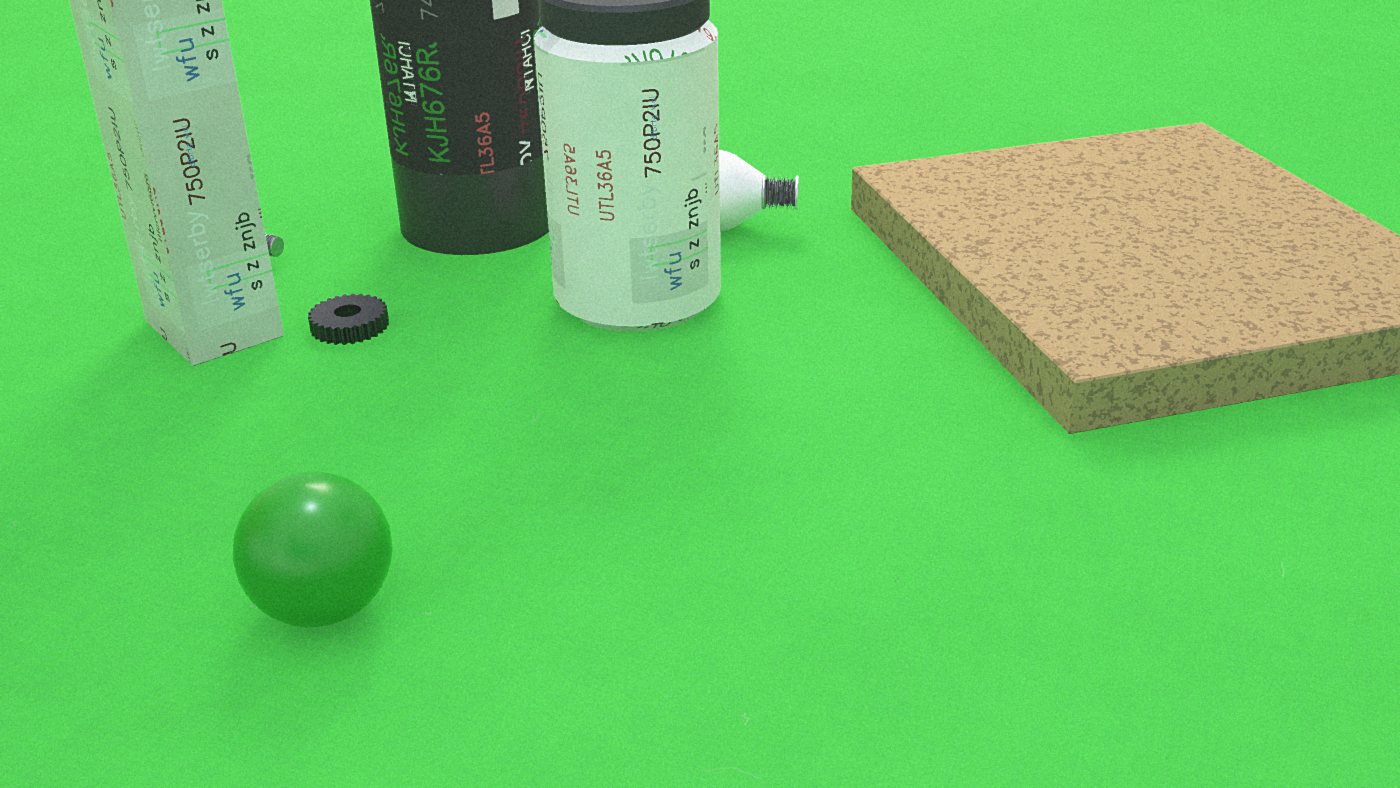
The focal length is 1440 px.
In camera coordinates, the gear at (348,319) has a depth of 60.7cm.
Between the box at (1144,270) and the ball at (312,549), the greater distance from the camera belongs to the box.
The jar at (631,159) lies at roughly 56.3cm from the camera.
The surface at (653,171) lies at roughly 56.7cm from the camera.
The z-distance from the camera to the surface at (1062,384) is 53.1cm.
